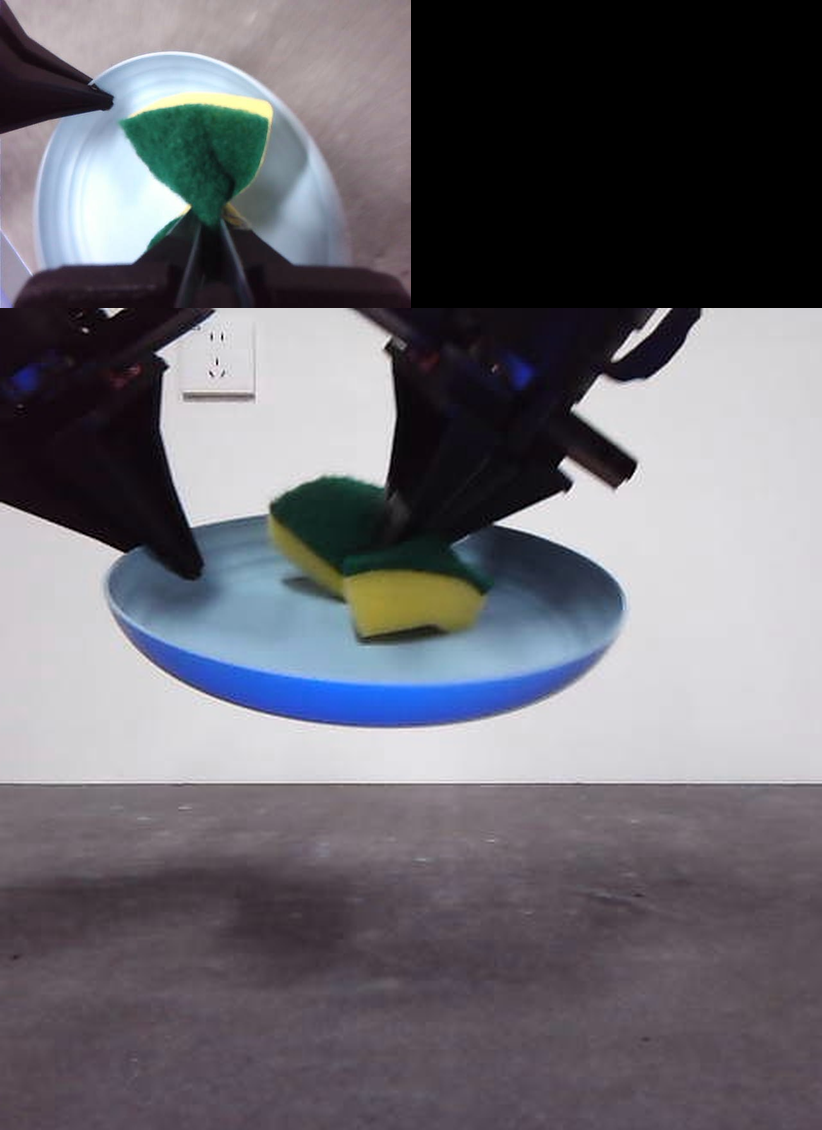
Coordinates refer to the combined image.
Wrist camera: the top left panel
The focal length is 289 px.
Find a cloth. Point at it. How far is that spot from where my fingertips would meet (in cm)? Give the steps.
Where the fingertips would meet: at (210, 208), depth ~ 13.4 cm
Cloth: at (200, 150), depth ~ 11.3 cm
Ahead = object depth - fingertip depth = 11.3 - 13.4 = -2.1 cm
Right of the fingertips ~ -0.4 cm
Down from the fingertips ~ -2.7 cm
Straight-line distance = sqrt(ahead**2 + right**2 + down**2) = sqrt((-2.1)**2 + (-0.4)**2 + (-2.7)**2) = 3.4 cm
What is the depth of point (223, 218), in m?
0.111
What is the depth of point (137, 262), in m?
0.080
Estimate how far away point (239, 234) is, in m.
0.097
